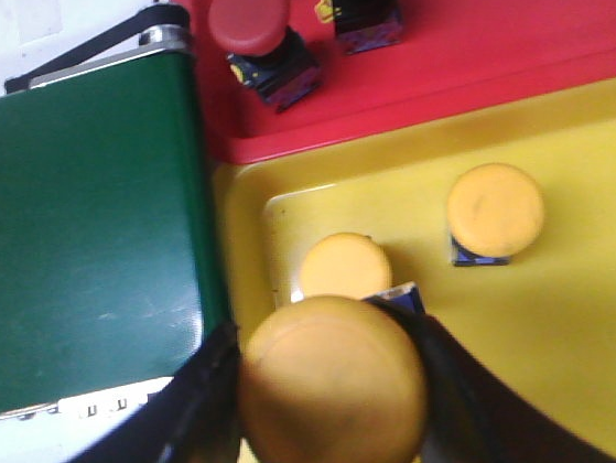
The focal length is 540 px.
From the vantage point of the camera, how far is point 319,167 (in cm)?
29.2

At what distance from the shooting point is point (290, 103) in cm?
31.0

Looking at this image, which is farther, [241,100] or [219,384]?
[241,100]

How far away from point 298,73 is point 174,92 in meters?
0.067

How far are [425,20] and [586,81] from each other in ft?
0.317

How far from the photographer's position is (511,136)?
0.935 ft

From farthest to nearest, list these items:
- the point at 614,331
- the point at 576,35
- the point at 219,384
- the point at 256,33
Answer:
the point at 576,35 → the point at 614,331 → the point at 256,33 → the point at 219,384

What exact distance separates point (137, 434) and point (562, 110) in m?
0.264

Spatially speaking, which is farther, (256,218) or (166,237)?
(256,218)

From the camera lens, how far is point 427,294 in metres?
0.287

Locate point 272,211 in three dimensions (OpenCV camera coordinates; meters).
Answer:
(-0.020, -0.012, 0.308)

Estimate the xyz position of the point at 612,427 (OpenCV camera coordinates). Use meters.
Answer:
(0.146, 0.094, 0.263)

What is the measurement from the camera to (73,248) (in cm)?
25.5

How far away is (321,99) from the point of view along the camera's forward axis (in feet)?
1.023

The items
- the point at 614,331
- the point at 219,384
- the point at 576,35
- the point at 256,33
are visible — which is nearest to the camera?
the point at 219,384

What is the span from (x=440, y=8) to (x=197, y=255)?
0.648 feet

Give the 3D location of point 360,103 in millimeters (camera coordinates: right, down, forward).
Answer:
(30, -73, 308)

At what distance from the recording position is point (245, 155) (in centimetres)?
28.4

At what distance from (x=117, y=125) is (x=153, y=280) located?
0.077 m

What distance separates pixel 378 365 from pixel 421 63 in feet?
0.815

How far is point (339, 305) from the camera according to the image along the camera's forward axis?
9.8cm

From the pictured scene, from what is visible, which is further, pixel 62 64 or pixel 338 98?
pixel 338 98

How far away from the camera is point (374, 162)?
0.293 meters
